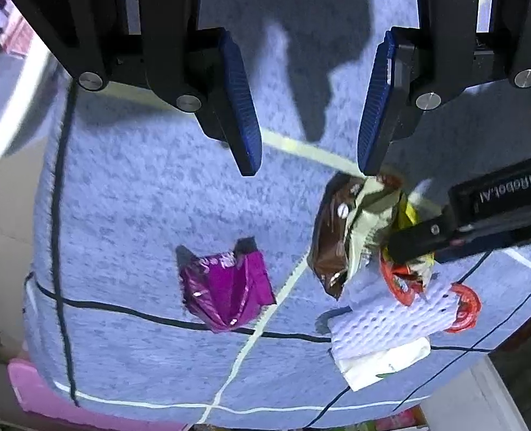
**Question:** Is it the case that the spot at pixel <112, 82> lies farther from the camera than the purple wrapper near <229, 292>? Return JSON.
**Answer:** {"value": false}

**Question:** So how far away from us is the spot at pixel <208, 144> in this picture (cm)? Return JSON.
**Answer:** {"value_cm": 16.0}

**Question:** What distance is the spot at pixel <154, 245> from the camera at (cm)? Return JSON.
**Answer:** {"value_cm": 19.0}

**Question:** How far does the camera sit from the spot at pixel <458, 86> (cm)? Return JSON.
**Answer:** {"value_cm": 6.7}

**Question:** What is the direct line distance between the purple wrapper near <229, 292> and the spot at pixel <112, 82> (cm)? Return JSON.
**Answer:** {"value_cm": 12.8}

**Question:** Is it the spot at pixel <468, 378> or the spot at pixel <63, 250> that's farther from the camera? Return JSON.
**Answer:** {"value": "spot at pixel <468, 378>"}

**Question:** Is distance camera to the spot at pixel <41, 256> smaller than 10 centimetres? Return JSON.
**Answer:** {"value": false}

